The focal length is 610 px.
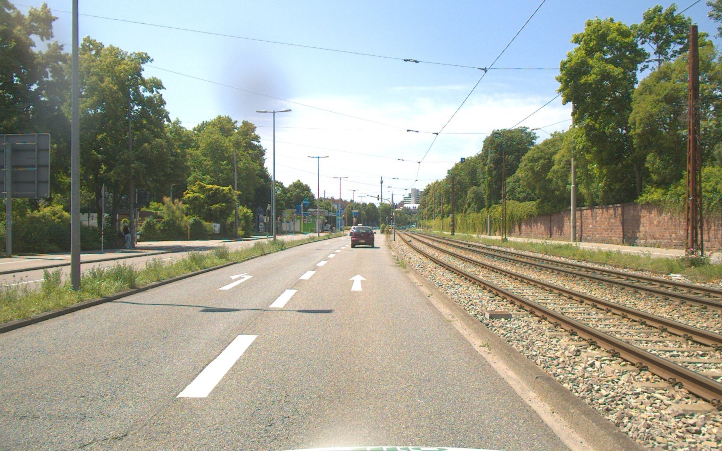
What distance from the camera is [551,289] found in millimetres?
13668

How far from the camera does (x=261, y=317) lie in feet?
31.8

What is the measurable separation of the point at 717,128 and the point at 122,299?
88.6 ft

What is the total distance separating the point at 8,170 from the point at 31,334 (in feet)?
84.5

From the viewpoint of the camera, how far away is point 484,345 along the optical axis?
7657 mm

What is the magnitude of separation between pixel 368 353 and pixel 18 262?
24374 mm

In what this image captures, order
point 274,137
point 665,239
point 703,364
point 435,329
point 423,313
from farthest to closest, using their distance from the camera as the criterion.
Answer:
1. point 274,137
2. point 665,239
3. point 423,313
4. point 435,329
5. point 703,364

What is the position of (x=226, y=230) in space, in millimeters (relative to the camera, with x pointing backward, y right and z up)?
(-72958, -16848, -1053)

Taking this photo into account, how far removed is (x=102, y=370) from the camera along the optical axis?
19.8ft

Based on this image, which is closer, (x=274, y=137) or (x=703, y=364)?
(x=703, y=364)

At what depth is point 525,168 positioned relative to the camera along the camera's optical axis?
4949cm

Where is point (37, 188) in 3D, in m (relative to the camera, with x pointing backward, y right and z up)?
(-28.80, -15.60, 1.52)

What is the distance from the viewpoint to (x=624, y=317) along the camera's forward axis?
979 cm

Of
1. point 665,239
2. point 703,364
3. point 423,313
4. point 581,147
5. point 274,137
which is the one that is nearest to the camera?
point 703,364

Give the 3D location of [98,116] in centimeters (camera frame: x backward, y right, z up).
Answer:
(-4183, -1849, 692)

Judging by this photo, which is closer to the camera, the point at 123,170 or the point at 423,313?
the point at 423,313

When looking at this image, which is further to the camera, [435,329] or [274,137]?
[274,137]

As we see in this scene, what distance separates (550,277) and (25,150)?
25726mm

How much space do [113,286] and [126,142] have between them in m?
39.8

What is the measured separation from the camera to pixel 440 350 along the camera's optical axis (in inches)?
287

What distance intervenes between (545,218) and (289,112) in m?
24.7

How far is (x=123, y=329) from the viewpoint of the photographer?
27.4 ft

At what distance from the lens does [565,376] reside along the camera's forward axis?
5.66 m
